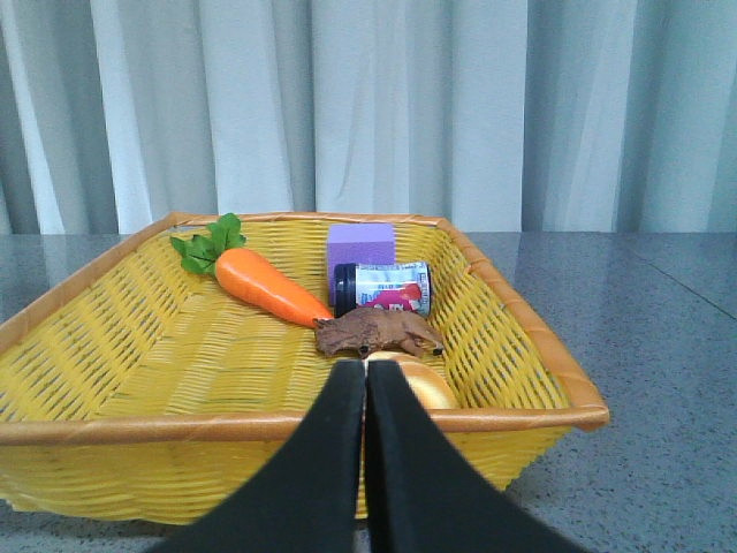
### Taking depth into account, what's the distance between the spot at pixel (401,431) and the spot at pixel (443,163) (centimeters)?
68.5 cm

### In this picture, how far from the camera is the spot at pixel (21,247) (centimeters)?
65.7 cm

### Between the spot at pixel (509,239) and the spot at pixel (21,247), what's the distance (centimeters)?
58.3 cm

